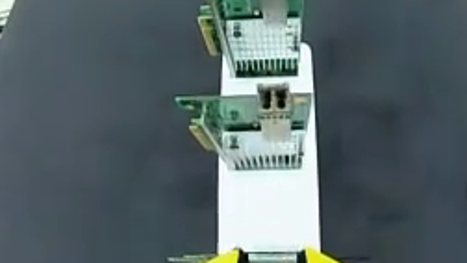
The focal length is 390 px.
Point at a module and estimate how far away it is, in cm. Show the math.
Pixel: (252, 17)
Opposite edges: (199, 15), (301, 15)
Apparent size = 301 - 199 = 102 px
True size ~ 6.6 cm
Depth = focal length * true size / apparent size = 390 * 6.6 / 102 = 25.2 cm
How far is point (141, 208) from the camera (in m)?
0.308
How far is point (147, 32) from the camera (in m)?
0.367
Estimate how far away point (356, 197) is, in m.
0.308
